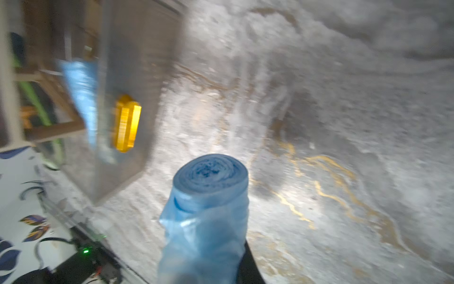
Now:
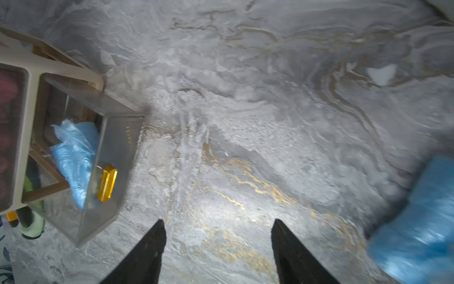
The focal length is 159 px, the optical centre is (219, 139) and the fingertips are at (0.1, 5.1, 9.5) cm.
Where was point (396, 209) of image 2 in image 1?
out of view
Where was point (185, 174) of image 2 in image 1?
[231, 155]
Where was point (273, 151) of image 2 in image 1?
[417, 166]
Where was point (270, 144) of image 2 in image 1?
[419, 152]
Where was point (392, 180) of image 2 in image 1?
out of view
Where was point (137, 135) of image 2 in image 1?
[164, 80]
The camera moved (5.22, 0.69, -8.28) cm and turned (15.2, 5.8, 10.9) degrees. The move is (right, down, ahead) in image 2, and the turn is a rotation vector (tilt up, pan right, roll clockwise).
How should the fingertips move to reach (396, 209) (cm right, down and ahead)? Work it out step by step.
Same point in image 1: out of view, so can't triangulate
Depth by eye ≈ 15.7 cm
Right of the camera ≈ 17.5 cm
Down from the camera ≈ 6.5 cm
From the fingertips = (right, down, depth) − fingertips = (17.5, 6.5, 15.7) − (0.1, 5.1, 9.5) = (17.4, 1.4, 6.2) cm
If I closed now, would that point be between the fingertips? no
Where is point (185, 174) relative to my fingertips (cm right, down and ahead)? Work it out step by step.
Same point in image 1: (231, 155)
Lens distortion: small
Without the rotation = (231, 155) rotated by (-15.2, -5.8, -10.9) degrees = (222, 198)
Parallax in x = 222 − 185 = 37 px
Pixels from centre = 222 − 219 = 3 px
Depth = (focal length × move right − pixels from centre × move ahead) ÷ parallax = (159 × 5.22 − 3 × (-8.28)) ÷ 37 = (829.98 − (-24.84)) ÷ 37 = 854.82 ÷ 37 = 23.1 cm
Right of the camera ≈ -5.0 cm
Down from the camera ≈ 4.8 cm
From the fingertips = (right, down, depth) − fingertips = (-5.0, 4.8, 23.1) − (0.1, 5.1, 9.5) = (-5.1, -0.3, 13.6) cm
If I closed now, would that point be between the fingertips? no
